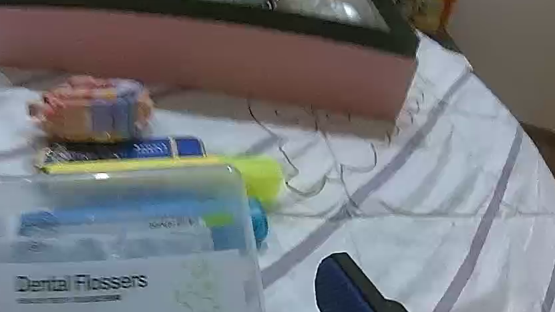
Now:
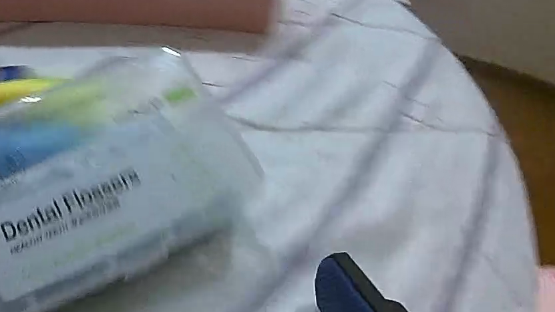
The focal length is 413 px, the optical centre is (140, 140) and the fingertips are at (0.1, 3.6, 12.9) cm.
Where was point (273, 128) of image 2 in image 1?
[408, 212]
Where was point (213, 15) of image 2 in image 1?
[352, 101]
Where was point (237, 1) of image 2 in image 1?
[375, 91]
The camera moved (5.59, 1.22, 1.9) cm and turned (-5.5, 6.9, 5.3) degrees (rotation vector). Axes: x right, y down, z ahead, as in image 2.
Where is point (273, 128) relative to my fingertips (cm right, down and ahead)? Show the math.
In image 1: (408, 212)
Lens distortion: too large to triangulate
Depth ~ 16.5 cm
Right of the camera ~ 5.5 cm
Down from the camera ~ -0.5 cm
Offset = (right, down, depth) - fingertips = (5.5, -0.5, 16.5) - (0.1, 3.6, 12.9) = (5.4, -4.1, 3.6) cm
Would the fingertips close on that exact spot? no
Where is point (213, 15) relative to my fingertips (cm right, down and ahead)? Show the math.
In image 1: (352, 101)
Lens distortion: too large to triangulate
Depth ~ 21.4 cm
Right of the camera ~ 3.9 cm
Down from the camera ~ -6.8 cm
Offset = (right, down, depth) - fingertips = (3.9, -6.8, 21.4) - (0.1, 3.6, 12.9) = (3.8, -10.4, 8.5) cm
Would the fingertips close on that exact spot? no
